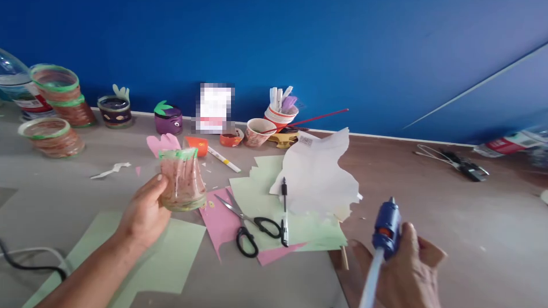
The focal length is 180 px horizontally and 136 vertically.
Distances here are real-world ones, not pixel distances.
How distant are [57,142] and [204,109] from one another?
0.295 meters

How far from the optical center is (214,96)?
1.347ft

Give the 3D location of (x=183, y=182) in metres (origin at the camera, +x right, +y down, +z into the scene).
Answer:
(-0.126, 0.055, 0.245)

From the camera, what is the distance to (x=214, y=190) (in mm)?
364

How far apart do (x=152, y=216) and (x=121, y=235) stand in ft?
0.131

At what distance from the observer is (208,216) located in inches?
12.82

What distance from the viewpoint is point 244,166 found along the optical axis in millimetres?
431

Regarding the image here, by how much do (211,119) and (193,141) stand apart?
101 millimetres

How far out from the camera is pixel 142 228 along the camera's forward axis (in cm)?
20.7

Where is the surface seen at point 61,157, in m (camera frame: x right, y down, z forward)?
(-0.412, 0.016, 0.276)

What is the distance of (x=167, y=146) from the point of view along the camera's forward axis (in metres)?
0.272

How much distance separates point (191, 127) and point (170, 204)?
263 mm

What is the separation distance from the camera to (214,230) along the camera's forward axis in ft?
1.030

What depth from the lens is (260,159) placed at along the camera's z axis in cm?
46.2

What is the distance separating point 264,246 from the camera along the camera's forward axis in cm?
33.3

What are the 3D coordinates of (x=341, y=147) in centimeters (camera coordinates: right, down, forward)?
(16.2, -2.5, 51.9)

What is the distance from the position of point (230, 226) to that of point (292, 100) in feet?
1.237
